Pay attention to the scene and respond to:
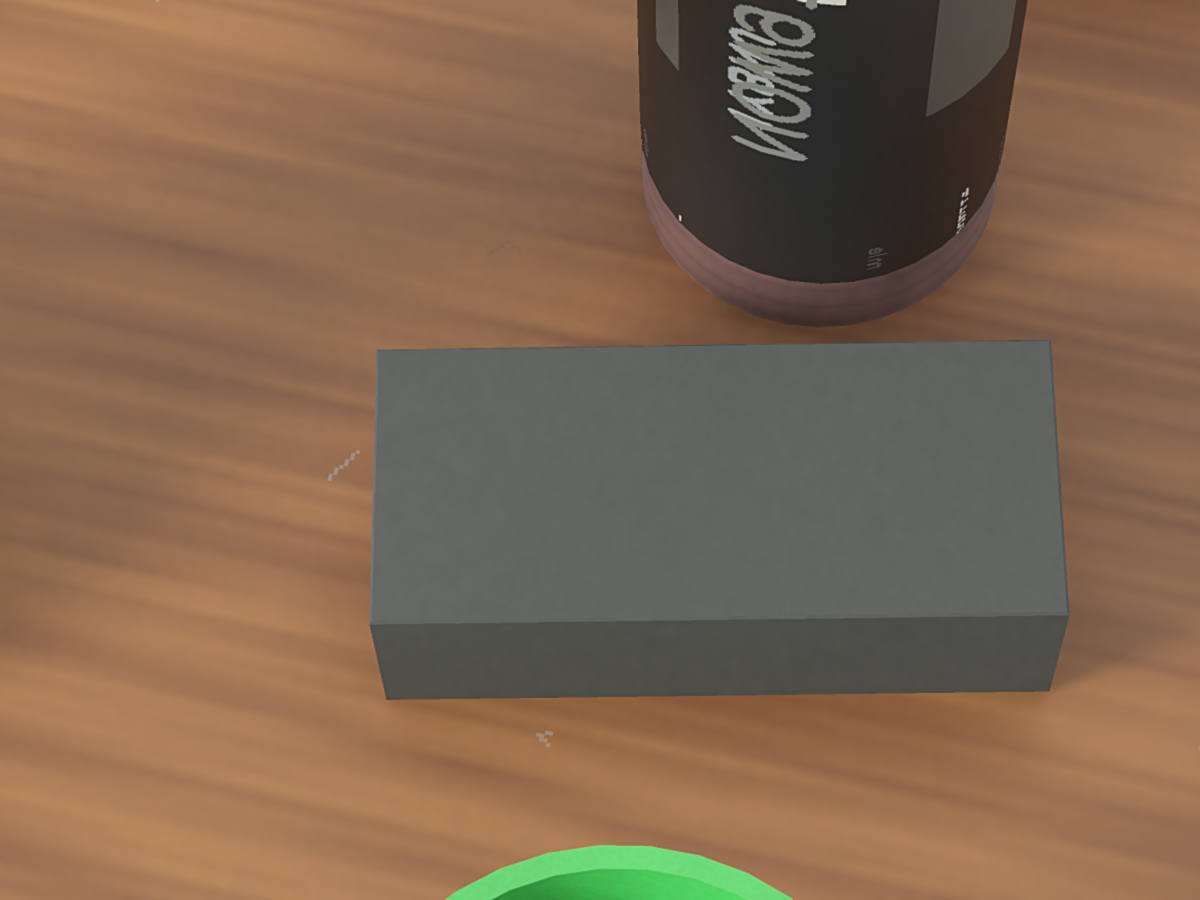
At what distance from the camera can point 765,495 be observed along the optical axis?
501 millimetres

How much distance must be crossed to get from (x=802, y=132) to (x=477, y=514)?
73mm

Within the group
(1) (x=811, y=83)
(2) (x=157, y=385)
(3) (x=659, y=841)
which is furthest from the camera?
(2) (x=157, y=385)

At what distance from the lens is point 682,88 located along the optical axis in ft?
1.65

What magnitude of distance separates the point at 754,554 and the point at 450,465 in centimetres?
4.7

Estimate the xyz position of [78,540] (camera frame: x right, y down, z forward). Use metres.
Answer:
(-0.081, 0.014, 0.535)

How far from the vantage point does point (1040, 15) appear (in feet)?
1.88

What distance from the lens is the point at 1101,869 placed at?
0.51 m

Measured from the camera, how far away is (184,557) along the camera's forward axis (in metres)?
0.53

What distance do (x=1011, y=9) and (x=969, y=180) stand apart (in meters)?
0.04

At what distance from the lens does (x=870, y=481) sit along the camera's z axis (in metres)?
0.50

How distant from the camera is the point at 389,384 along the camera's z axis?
0.51 meters

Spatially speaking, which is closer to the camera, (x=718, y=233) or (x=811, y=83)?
(x=811, y=83)

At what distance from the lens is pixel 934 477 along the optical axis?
50.2cm

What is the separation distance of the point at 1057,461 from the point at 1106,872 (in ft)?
0.20

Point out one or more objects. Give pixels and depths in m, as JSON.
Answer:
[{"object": "block", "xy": [717, 520], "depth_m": 0.500}]

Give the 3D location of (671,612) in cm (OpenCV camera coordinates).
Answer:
(1.0, 2.3, 49.4)
